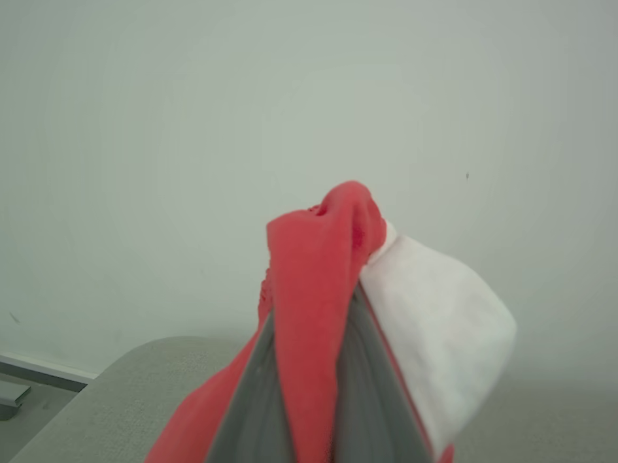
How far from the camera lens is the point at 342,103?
1.489 ft

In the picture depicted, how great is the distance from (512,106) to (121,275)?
0.71m

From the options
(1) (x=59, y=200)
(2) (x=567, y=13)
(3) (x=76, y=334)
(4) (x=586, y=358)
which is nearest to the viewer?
(2) (x=567, y=13)

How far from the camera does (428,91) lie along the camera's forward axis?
0.43 m

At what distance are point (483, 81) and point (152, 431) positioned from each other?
0.57 meters

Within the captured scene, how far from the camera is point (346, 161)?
1.561ft

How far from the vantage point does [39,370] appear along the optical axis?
724 millimetres

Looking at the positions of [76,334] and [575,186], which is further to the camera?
[76,334]

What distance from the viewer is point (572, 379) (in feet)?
1.64

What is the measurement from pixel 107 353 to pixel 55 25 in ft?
2.07

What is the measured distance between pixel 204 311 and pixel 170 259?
116 mm

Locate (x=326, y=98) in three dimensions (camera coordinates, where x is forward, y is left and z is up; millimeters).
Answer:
(456, -26, 189)

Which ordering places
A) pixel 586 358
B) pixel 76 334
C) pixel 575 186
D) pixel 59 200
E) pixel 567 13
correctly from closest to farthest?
pixel 567 13 < pixel 575 186 < pixel 586 358 < pixel 59 200 < pixel 76 334

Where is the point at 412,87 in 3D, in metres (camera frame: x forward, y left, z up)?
(0.431, -0.140, 0.195)

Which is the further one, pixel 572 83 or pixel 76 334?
pixel 76 334

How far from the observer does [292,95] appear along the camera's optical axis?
464 millimetres

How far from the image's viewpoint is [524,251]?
18.14 inches

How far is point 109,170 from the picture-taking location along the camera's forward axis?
1.813 ft

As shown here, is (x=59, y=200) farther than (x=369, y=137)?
Yes

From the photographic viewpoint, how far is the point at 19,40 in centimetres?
51.3

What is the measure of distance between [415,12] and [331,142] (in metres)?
0.19

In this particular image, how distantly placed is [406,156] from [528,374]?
42.8 centimetres

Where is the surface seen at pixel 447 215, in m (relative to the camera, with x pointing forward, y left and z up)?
(0.468, -0.207, 0.024)
